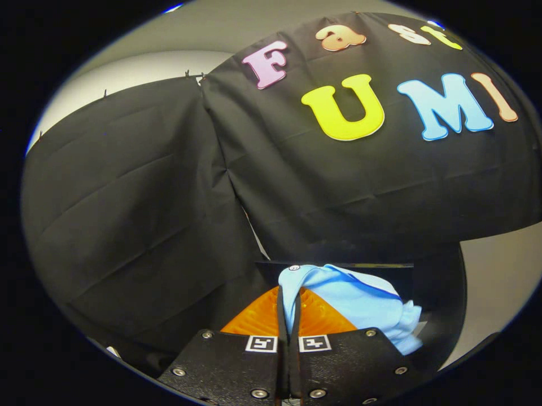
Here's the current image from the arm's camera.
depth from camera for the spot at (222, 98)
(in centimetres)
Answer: 85.4 centimetres or so.
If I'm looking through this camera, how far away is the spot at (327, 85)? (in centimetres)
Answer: 62.5 centimetres, roughly.
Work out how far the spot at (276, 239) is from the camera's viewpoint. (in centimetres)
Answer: 90.9 centimetres or so.
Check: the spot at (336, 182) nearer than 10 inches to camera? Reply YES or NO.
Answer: NO
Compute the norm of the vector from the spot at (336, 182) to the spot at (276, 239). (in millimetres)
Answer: Roughly 431 millimetres in a straight line.
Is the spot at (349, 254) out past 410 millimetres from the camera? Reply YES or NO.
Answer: YES
